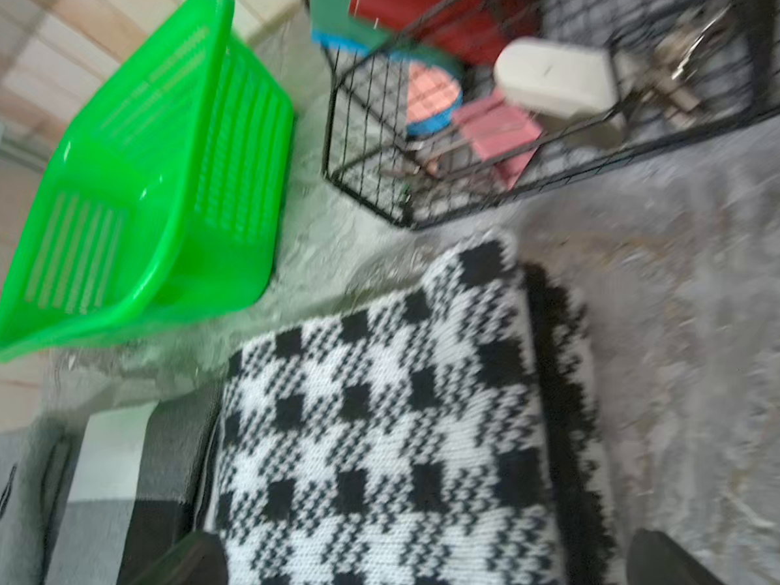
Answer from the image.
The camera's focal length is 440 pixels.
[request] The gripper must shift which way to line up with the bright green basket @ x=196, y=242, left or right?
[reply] Left.
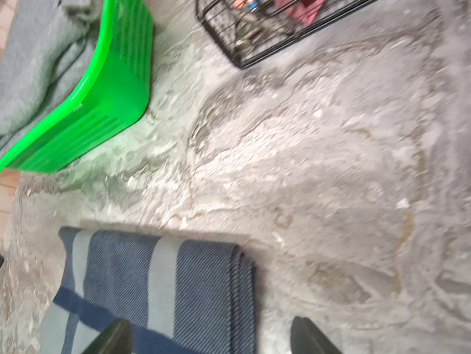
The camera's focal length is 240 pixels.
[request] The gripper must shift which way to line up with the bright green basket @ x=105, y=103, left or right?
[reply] Left.
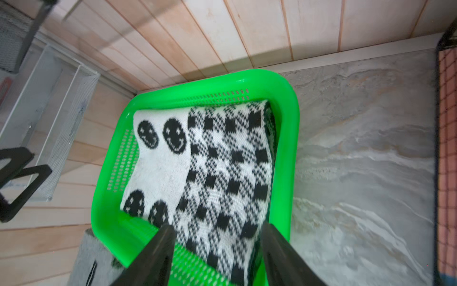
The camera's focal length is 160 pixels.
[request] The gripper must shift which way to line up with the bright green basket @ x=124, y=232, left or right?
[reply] Left.
